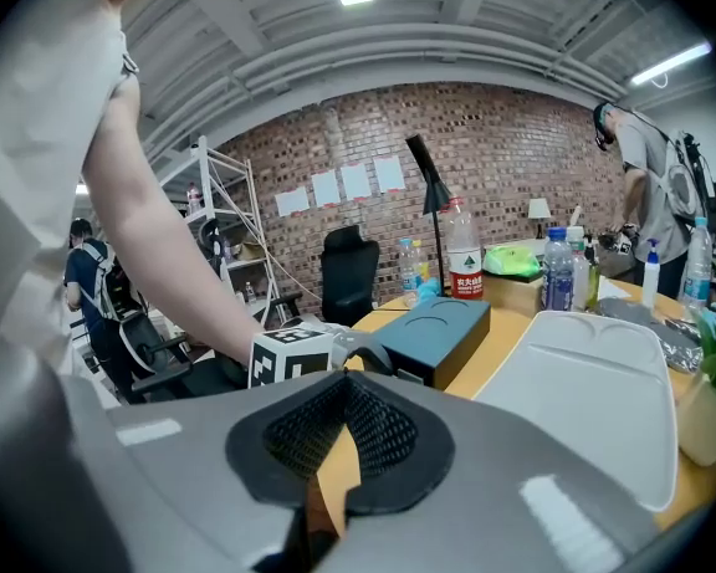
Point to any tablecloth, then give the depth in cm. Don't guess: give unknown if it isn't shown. unknown
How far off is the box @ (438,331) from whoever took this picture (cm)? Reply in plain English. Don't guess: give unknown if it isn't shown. About 31.3 cm.
